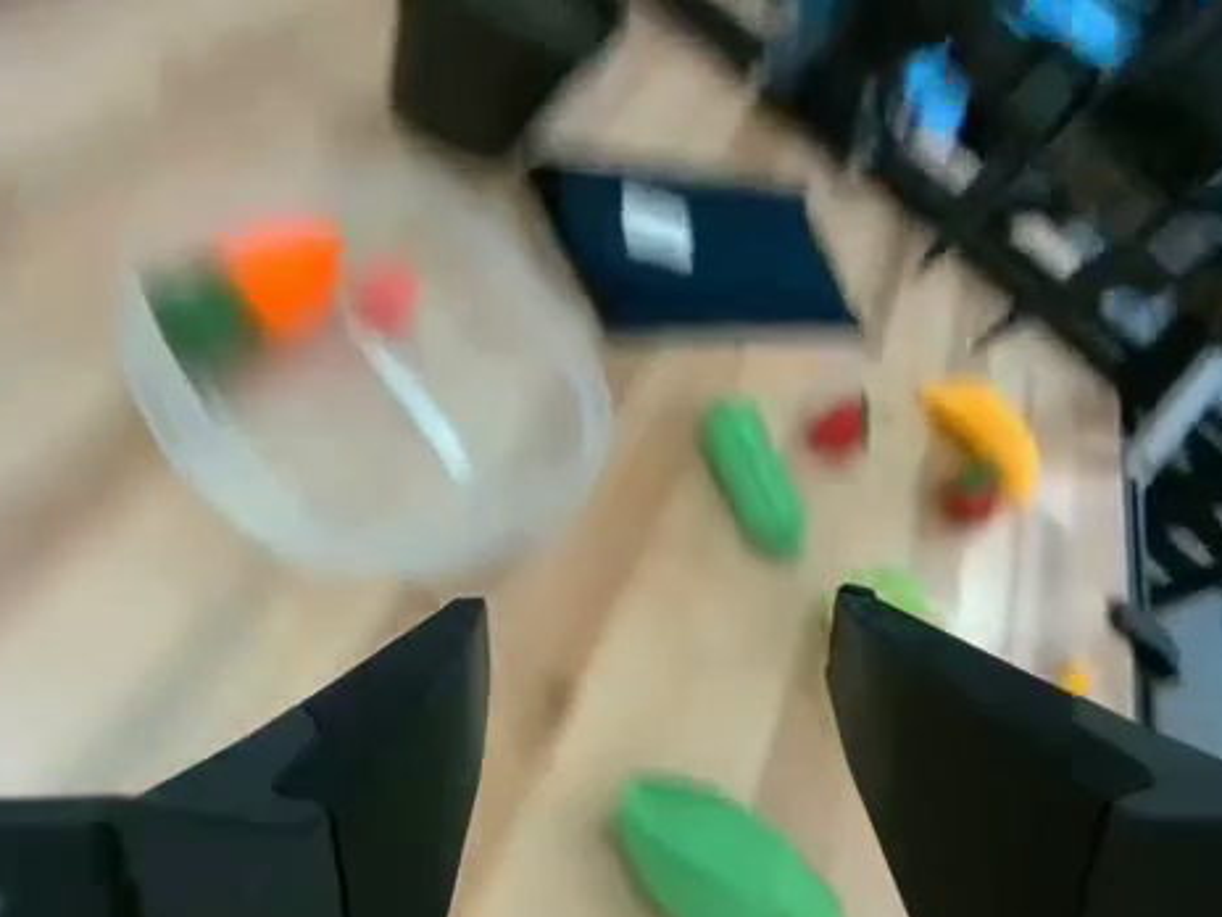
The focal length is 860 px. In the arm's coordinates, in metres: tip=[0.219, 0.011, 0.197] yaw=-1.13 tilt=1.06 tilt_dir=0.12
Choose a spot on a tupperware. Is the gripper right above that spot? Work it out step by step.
Tupperware: at (370, 396)
Where the gripper would land: (268, 899)
Gap right in the picture ~ 0.000 m
Gap up in the picture ~ 0.197 m
Picture right, in the arm's axes = (cos(yaw), sin(yaw)) = (cos(-1.13), sin(-1.13)) = (0.427, -0.904)
Picture up, in the arm's axes = (-sin(yaw), cos(yaw)) = (0.904, 0.427)
Move = gap right * picture right + gap up * picture up = 0.000 * (0.427, -0.904) + 0.197 * (0.904, 0.427) = (0.178, 0.084) m
Target = tip + move = (0.219, 0.011) + (0.178, 0.084) = (0.397, 0.095) m
Length of the move = sqrt(0.178**2 + 0.084**2) = 0.197 m
Lined up (within 0.02 m)? 0.197 >= 0.02, so no
